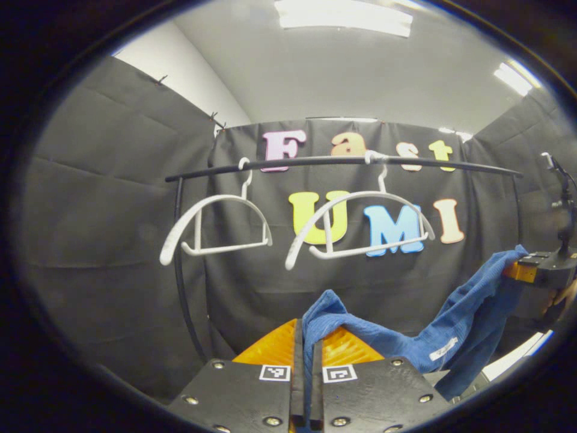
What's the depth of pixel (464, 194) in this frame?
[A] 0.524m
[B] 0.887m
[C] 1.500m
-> B
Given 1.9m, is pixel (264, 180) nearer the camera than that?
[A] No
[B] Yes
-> B
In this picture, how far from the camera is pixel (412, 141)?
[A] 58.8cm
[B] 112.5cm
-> B
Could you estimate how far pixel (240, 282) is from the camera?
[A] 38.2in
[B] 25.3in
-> A
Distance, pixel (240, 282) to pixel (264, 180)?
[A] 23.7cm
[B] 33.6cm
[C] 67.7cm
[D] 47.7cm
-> C
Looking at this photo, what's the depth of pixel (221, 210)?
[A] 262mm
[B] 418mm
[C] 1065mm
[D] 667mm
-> C
